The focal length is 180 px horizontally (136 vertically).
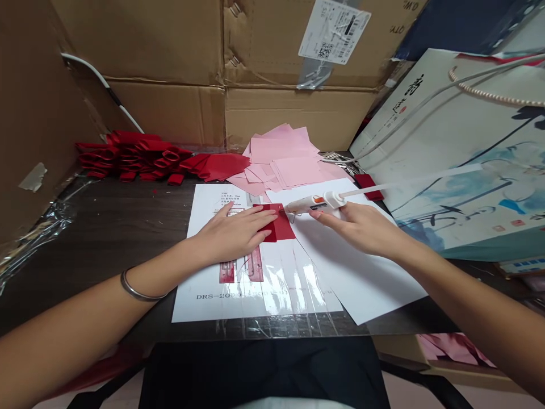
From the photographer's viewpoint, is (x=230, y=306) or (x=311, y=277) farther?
(x=311, y=277)

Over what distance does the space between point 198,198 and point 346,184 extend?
0.330m

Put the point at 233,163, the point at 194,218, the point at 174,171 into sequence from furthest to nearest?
1. the point at 233,163
2. the point at 174,171
3. the point at 194,218

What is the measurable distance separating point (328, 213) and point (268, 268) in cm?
13.6

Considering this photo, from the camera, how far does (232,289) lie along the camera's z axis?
0.236 meters

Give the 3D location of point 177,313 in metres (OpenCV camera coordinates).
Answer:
(-0.114, 0.174, 0.203)

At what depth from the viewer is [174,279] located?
0.194 metres

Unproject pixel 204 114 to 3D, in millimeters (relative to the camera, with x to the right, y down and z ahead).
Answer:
(-137, -241, 350)

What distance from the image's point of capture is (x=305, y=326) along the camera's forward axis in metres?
0.225

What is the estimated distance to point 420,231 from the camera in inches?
13.31

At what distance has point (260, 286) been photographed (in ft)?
0.809

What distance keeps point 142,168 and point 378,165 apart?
1.686ft

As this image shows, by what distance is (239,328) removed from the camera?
20.7 cm

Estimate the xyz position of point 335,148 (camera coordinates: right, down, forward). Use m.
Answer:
(0.171, -0.210, 0.542)

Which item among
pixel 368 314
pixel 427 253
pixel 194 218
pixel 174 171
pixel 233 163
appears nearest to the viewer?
pixel 427 253

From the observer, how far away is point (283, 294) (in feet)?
0.805

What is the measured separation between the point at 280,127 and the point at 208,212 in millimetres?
313

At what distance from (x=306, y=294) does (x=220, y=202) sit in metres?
0.239

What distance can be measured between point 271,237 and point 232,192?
0.483 feet

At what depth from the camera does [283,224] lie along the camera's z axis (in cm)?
32.8

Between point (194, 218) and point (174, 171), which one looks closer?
point (194, 218)

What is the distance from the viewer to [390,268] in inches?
12.02

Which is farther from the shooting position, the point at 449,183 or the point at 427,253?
the point at 449,183
